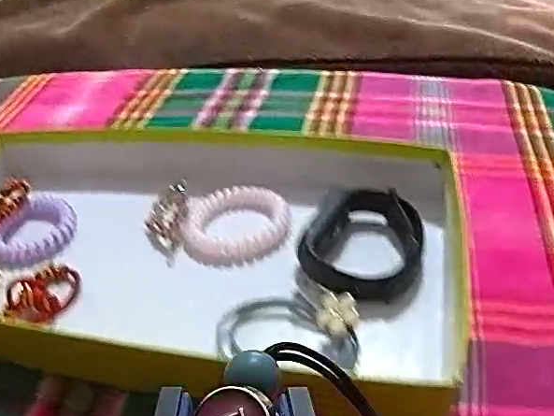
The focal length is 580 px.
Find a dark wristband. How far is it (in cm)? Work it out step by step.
Position in the image: (328, 231)
Endpoints: (300, 239), (423, 248)
Apparent span = √((423 - 300)² + (248 - 239)²) = 123 px
Actual span ≈ 5.6 cm
Distance from the camera = focal length · actual span / apparent span = 580 · 5.6 / 123 = 26.4 cm
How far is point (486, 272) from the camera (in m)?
0.252
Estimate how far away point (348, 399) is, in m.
0.182
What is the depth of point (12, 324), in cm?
21.4
